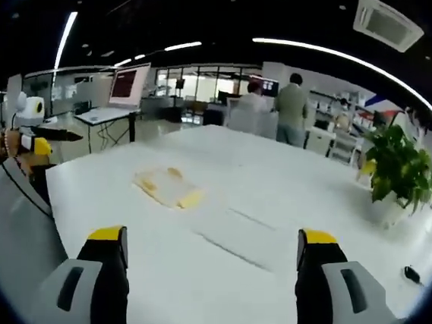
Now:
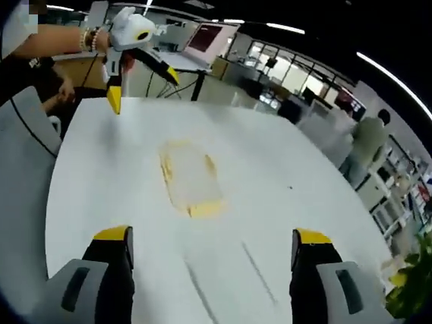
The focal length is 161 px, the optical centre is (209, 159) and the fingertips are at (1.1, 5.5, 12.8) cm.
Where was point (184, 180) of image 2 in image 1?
[165, 188]
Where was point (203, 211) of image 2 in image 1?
[192, 202]
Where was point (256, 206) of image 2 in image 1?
[225, 184]
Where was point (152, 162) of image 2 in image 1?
[132, 188]
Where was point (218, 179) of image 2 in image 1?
[187, 180]
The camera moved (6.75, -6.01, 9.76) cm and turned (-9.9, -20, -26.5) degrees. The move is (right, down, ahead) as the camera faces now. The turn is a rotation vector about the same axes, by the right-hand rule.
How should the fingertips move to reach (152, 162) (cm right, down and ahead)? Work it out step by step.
Match in image 1: (132, 188)
Lens distortion: too large to triangulate
Estimated depth ~ 33.2 cm
Right of the camera ~ -12.2 cm
Down from the camera ~ 0.5 cm
From the fingertips = (right, down, depth) - fingertips = (-12.2, 0.5, 33.2) - (1.1, 5.5, 12.8) = (-13.3, -5.0, 20.4) cm
Between the fingers? no
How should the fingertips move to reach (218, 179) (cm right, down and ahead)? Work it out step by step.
Match in image 1: (187, 180)
Lens distortion: small
Corrected for the turn = (187, 180) rotated by (9.9, 20, 26.5) degrees = (241, 154)
Shift in y = 154 - 179 = -25 px
Pixels from centre = 154 - 159 = -5 px
Depth = (focal length * move down - pixels from centre * move ahead) / shift = (161 * (-6.01) - (-5) * 9.76) / (-25) = (-967.61 - (-48.8)) / (-25) = -918.81 / (-25) = 36.8 cm
Right of the camera = (x - centre x) * depth / focal length = (218 - 209) * 36.8 / 161 = 2.1 cm
Down from the camera = (y - centre y) * depth / focal length = (179 - 159) * 36.8 / 161 = 4.6 cm
From the fingertips = (right, down, depth) - fingertips = (2.1, 4.6, 36.8) - (1.1, 5.5, 12.8) = (1.0, -0.9, 24.0) cm
Between the fingers? no
